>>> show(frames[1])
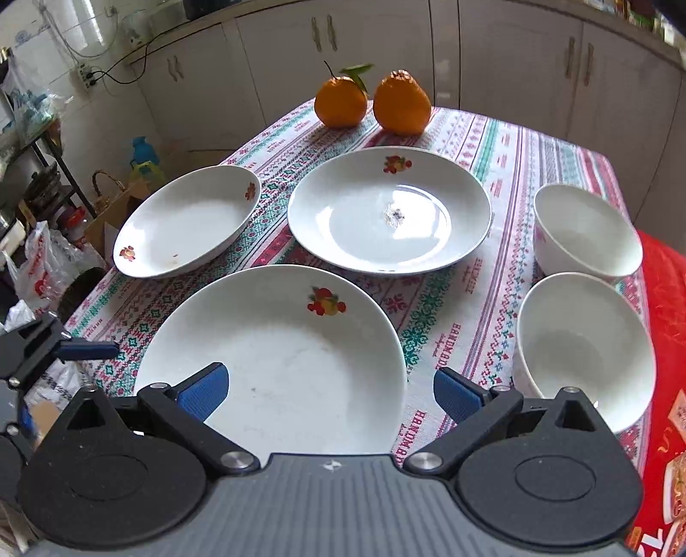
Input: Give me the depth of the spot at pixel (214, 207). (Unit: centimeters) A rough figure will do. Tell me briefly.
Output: 35 cm from the camera.
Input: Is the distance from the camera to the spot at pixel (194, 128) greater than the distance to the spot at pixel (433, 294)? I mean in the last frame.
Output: Yep
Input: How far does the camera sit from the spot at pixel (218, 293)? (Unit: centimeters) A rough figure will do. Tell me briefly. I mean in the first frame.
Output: Approximately 24 cm.
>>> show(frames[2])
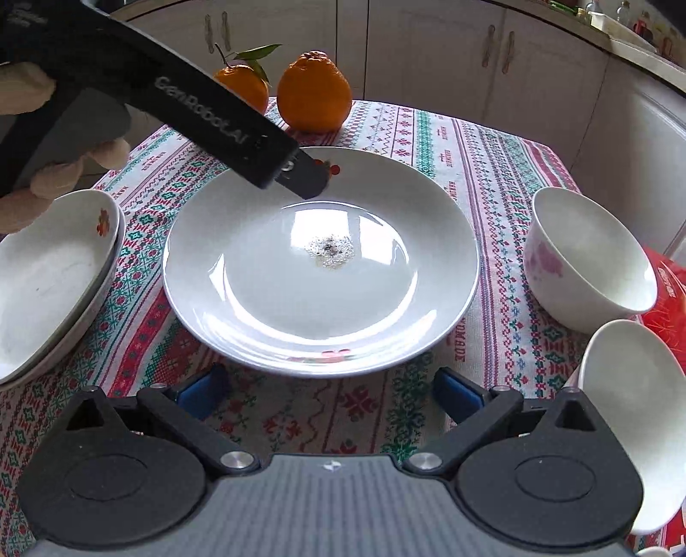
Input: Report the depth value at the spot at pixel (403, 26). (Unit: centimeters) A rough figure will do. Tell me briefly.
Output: Roughly 63 cm.
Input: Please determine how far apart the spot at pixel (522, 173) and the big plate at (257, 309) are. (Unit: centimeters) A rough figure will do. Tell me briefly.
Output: roughly 32 cm
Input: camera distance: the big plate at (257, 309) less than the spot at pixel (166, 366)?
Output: Nope
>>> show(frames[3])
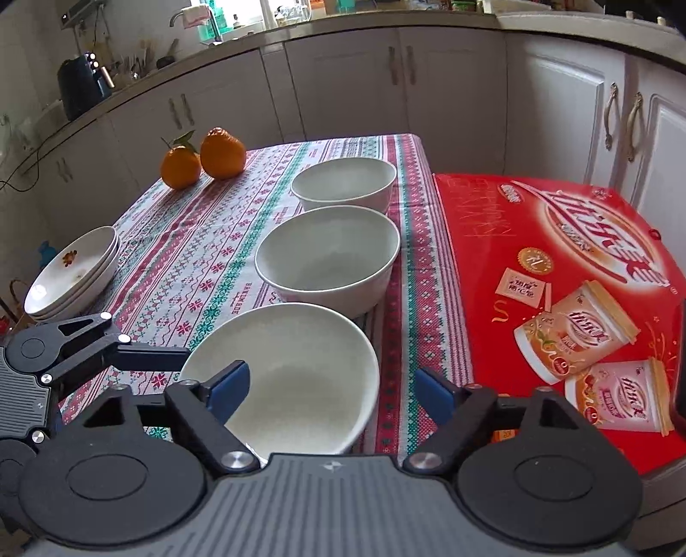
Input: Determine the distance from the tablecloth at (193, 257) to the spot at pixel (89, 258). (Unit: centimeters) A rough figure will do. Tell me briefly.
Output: Estimated: 22 cm.
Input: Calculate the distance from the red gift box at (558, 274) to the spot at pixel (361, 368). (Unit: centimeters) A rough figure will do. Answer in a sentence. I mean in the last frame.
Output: I'd say 24 cm.
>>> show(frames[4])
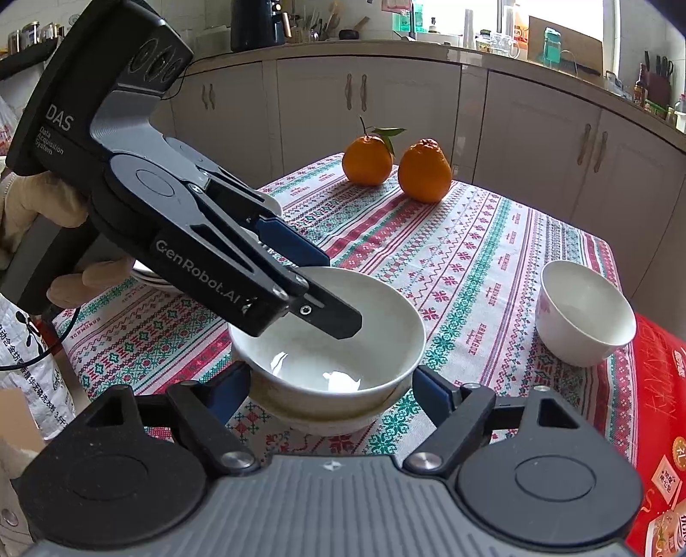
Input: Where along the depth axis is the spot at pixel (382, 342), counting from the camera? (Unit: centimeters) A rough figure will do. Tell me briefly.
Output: 18 cm, roughly.
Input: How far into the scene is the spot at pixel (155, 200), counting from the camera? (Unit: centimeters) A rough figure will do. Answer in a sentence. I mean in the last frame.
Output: It's 9 cm away.
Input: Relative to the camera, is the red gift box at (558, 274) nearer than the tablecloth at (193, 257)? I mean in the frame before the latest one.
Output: Yep
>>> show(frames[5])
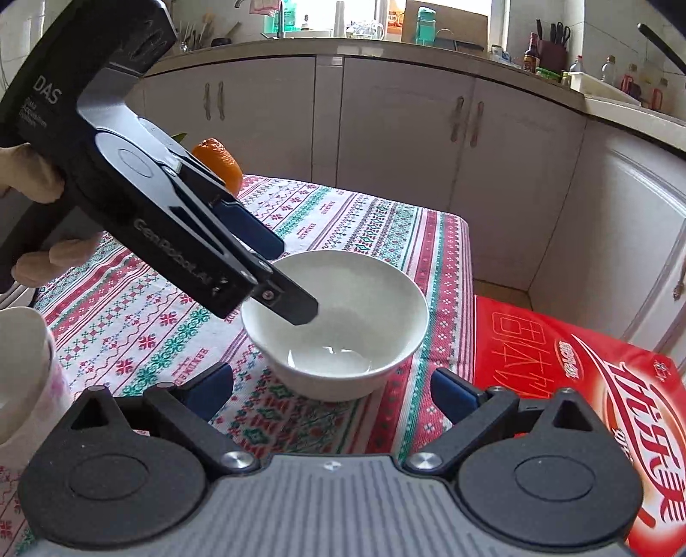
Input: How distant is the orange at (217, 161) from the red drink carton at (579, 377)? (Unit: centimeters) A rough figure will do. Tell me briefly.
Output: About 46 cm.
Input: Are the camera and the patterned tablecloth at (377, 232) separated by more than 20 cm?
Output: Yep
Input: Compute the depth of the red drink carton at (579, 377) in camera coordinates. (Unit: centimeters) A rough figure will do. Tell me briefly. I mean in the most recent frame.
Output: Maybe 22 cm.
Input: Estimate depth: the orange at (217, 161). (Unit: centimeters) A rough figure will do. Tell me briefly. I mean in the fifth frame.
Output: About 35 cm.
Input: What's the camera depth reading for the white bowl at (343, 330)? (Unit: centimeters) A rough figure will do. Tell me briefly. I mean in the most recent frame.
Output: Maybe 22 cm.
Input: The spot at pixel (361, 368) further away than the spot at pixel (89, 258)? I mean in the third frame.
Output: Nope
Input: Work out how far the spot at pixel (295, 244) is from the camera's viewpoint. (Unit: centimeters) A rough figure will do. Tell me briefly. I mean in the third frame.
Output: 27 cm.
